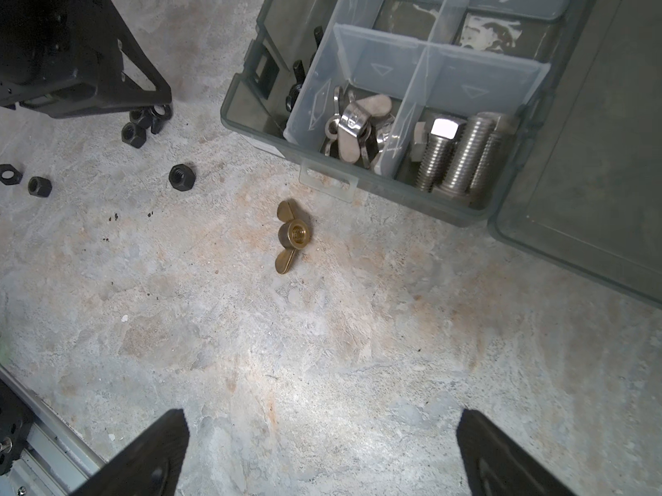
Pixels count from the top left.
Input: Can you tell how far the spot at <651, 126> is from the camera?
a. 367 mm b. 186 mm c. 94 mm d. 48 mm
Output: b
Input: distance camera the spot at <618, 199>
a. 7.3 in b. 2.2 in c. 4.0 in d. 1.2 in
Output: a
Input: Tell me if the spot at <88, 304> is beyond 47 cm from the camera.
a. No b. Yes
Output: a
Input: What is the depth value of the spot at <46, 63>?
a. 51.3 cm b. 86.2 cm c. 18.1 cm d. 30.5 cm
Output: c
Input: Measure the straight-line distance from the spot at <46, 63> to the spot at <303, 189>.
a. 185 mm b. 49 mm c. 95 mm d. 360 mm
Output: a
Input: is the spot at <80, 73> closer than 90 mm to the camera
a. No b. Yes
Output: a
